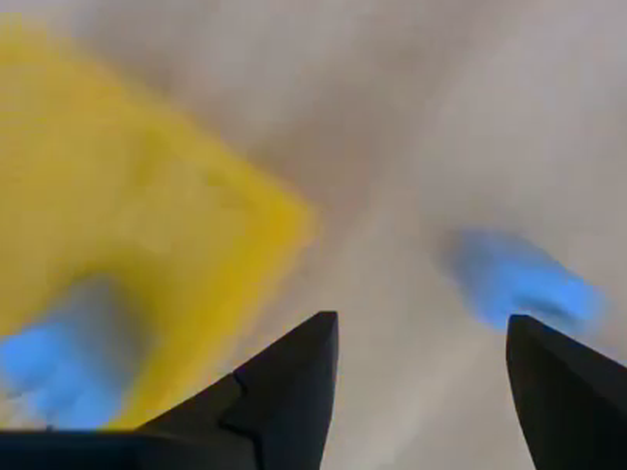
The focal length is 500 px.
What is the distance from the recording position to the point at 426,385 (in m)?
0.264

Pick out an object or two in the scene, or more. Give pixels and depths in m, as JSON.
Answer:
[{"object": "pale lilac block", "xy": [525, 283], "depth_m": 0.192}]

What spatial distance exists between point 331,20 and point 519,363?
16.7 cm

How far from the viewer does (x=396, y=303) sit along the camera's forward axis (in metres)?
0.249

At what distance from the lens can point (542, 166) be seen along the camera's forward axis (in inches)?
9.10

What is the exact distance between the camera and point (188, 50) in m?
0.212

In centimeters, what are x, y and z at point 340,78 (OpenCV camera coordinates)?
(1.2, -6.7, 21.7)

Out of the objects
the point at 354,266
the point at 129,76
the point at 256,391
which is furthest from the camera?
the point at 354,266

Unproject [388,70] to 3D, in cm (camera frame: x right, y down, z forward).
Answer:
(3.3, -7.1, 21.6)

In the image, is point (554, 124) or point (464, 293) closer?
point (554, 124)

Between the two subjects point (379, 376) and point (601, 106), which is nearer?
point (601, 106)

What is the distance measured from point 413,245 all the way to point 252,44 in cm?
11.5

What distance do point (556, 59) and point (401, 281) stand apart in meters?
0.126

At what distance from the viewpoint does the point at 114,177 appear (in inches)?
8.87

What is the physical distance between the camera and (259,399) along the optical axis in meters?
0.068

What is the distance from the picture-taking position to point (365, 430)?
27.1 cm

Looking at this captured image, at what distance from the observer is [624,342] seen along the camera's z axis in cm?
26.2

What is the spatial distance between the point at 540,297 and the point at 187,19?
0.180 meters
